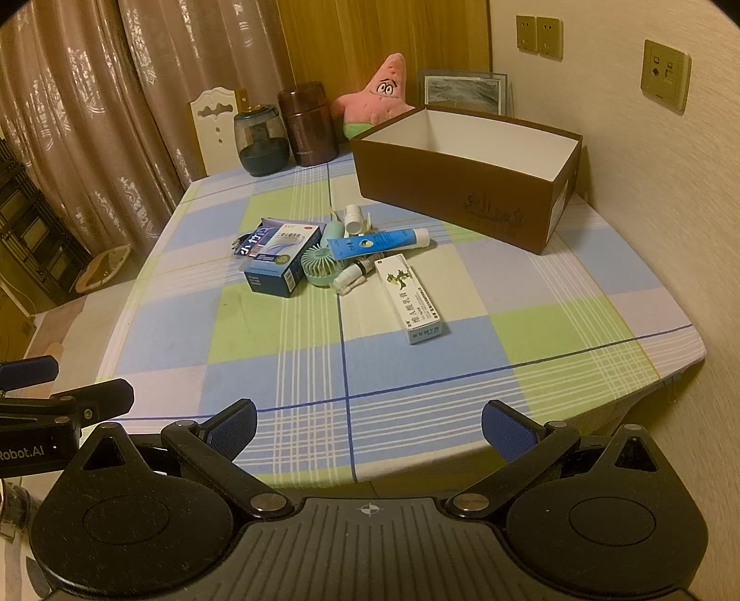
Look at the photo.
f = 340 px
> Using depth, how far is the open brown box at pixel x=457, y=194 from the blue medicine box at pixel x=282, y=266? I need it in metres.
0.269 metres
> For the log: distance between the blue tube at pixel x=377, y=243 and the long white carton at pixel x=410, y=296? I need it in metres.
0.108 metres
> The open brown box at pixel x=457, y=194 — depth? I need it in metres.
0.470 metres
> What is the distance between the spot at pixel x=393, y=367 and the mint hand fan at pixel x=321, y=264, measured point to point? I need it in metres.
0.171 metres
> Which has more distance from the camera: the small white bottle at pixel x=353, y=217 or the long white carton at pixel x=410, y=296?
The small white bottle
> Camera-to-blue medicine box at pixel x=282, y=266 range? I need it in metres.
0.446 metres
